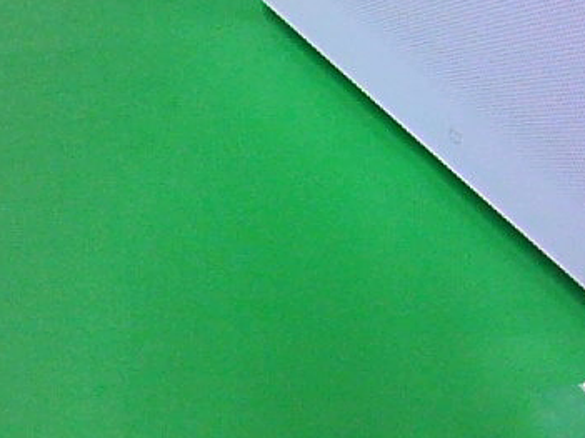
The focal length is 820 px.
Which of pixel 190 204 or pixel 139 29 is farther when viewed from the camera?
pixel 139 29

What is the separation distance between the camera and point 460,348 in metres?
0.380

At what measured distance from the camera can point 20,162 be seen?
433 millimetres

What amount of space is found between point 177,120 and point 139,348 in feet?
0.439

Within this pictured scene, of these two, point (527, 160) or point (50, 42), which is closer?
point (527, 160)

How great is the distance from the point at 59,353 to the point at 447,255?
0.610 ft

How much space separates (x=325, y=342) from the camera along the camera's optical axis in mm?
380

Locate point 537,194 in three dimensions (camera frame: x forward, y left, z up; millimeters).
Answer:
(378, -112, 12)

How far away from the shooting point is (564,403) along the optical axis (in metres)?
0.368

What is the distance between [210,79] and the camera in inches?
18.46

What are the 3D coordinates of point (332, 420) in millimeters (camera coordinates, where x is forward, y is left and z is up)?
(361, -17, -84)

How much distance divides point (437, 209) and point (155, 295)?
147mm

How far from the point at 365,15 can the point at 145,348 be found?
19.3cm

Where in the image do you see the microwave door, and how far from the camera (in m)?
(570,9), 0.298 m

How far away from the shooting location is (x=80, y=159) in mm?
435

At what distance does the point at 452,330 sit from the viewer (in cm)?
38.5

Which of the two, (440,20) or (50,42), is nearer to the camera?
(440,20)

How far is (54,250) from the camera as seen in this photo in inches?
15.92
